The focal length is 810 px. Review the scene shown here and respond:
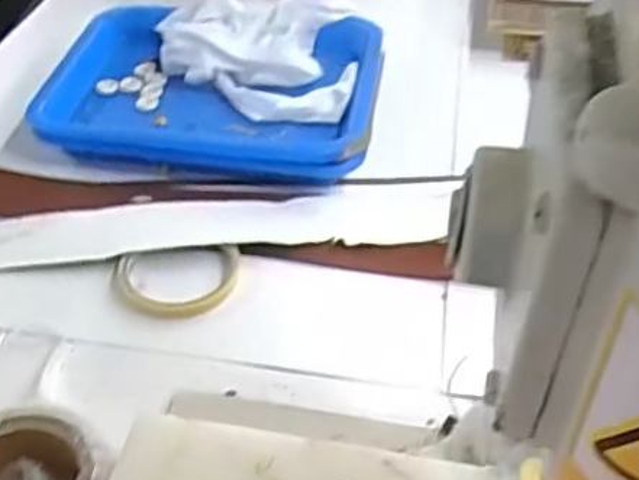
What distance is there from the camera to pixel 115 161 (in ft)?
2.196

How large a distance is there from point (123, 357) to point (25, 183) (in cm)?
20.2

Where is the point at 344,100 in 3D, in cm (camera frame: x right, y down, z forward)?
(2.1, -11.8, 69.2)

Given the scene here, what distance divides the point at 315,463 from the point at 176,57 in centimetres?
44.5

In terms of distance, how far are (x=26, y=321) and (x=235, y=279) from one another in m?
0.146

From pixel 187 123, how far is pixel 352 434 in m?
0.326

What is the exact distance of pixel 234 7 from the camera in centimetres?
75.8

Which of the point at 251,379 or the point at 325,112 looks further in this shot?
the point at 325,112

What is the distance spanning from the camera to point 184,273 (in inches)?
23.15

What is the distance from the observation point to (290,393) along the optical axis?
52.3 centimetres

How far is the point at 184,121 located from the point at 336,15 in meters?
0.185

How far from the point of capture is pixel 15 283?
577 millimetres

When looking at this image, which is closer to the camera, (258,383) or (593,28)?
(593,28)

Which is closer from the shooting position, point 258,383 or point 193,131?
point 258,383

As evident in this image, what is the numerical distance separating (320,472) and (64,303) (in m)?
0.244

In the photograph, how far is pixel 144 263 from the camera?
592mm

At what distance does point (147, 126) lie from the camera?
27.39 inches

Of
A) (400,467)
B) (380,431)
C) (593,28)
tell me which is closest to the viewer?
(593,28)

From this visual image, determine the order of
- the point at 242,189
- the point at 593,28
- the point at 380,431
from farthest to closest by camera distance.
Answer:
the point at 242,189 > the point at 380,431 > the point at 593,28

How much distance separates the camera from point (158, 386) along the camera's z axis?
51.7 centimetres

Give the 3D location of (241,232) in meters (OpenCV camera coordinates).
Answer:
(-0.059, -0.005, 0.610)

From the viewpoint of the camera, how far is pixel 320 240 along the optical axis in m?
0.610

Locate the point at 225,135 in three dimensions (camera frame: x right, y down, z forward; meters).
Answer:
(-0.080, -0.088, 0.687)
